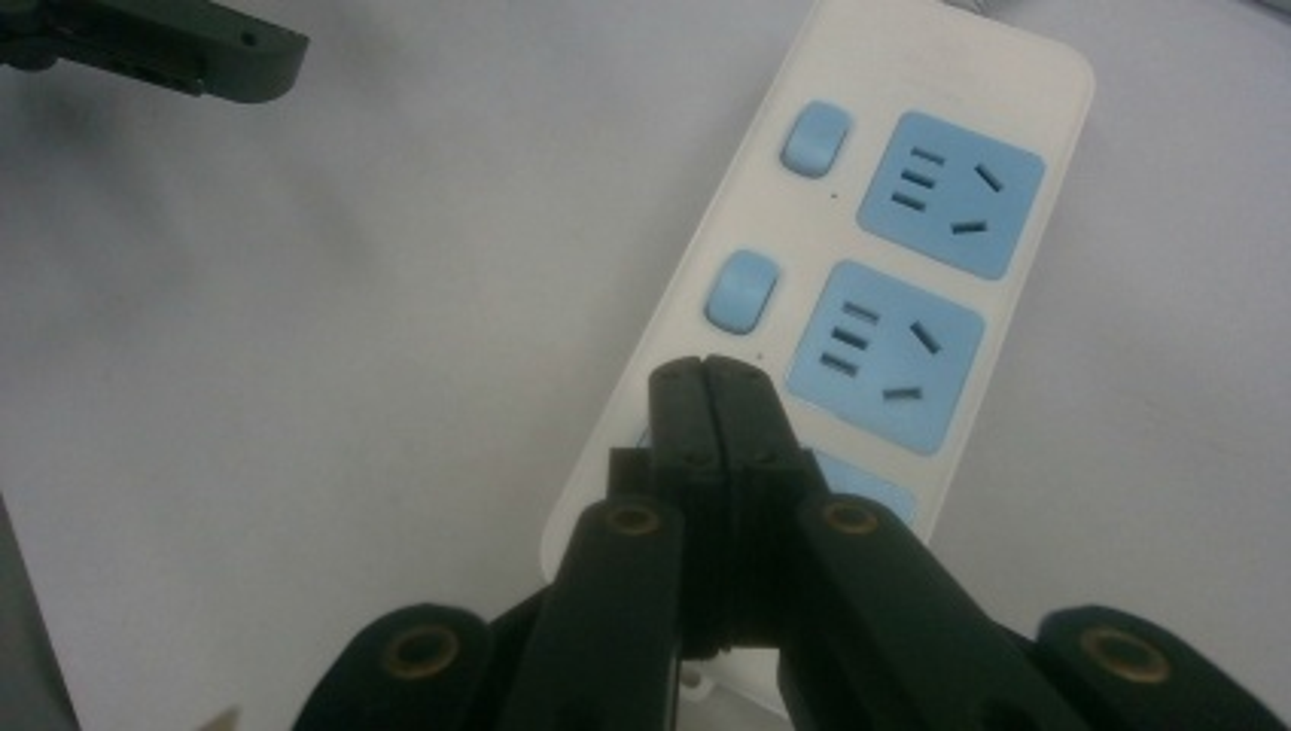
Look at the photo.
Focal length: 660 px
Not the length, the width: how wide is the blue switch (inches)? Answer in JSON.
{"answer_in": 0.5}
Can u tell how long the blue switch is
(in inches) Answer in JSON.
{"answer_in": 0.7}
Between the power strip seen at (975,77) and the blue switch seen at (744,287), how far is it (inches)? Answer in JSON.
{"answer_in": 3.1}
